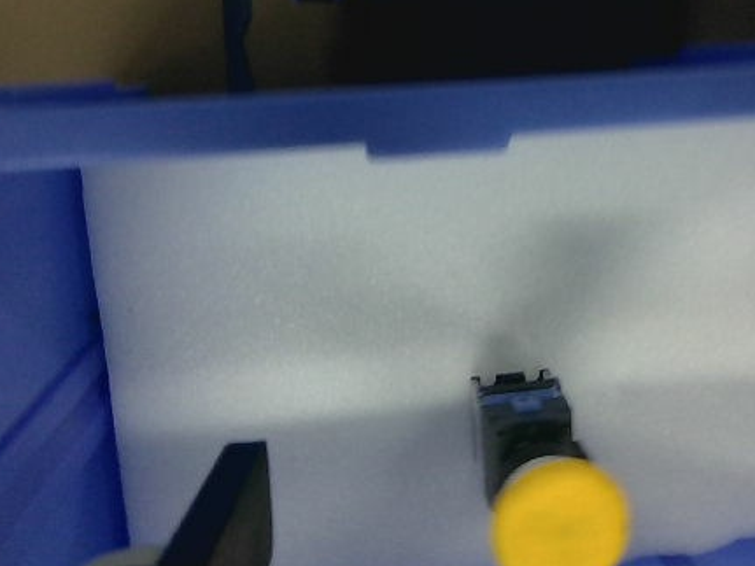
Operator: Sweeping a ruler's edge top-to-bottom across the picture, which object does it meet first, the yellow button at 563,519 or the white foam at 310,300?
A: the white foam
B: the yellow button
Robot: A
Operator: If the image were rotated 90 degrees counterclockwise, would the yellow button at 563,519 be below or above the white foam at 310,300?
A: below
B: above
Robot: B
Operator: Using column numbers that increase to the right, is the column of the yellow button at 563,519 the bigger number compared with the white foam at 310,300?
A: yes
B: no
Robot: A
